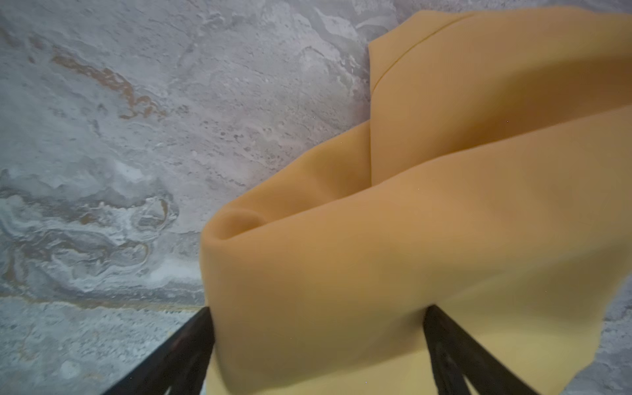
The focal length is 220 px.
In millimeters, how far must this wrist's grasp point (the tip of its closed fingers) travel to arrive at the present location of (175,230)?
102

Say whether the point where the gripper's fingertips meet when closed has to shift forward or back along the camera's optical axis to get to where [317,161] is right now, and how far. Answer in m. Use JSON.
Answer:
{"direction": "forward", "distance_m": 0.043}

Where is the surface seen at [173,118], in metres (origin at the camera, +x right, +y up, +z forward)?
(-0.090, 0.043, 0.139)

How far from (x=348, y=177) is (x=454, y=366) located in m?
0.09

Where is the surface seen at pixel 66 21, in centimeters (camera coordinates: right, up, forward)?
(-15.1, 9.6, 13.3)

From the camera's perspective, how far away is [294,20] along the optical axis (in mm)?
146

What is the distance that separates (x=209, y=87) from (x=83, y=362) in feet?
0.57

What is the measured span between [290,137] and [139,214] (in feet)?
0.34

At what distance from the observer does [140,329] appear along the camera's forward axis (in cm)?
13.6

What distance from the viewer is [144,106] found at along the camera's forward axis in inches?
5.40

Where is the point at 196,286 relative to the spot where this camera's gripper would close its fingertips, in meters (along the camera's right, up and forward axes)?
(-0.075, -0.005, 0.045)

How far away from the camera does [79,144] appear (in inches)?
5.26

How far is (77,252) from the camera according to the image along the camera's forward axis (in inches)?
5.24

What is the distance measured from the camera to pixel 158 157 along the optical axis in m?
0.14

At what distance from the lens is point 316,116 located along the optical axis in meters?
0.15

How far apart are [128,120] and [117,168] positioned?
29mm

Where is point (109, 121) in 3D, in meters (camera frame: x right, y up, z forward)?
(-0.127, 0.040, 0.135)

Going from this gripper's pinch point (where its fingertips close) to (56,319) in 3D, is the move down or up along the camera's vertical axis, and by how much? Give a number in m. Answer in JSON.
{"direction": "down", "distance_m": 0.020}

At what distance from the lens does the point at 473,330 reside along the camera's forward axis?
0.10 meters

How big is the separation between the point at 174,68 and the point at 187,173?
63mm

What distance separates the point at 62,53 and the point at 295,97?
141 mm

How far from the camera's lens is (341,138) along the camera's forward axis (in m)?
0.14
